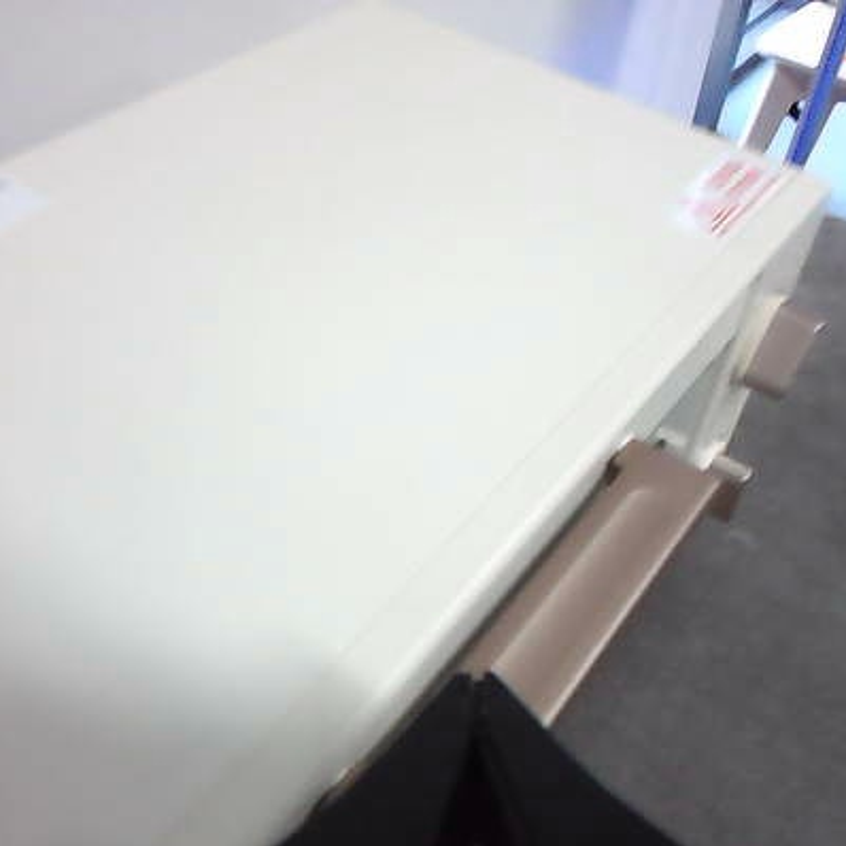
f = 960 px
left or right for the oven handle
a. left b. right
b
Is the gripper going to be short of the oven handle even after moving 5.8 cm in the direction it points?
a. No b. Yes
b
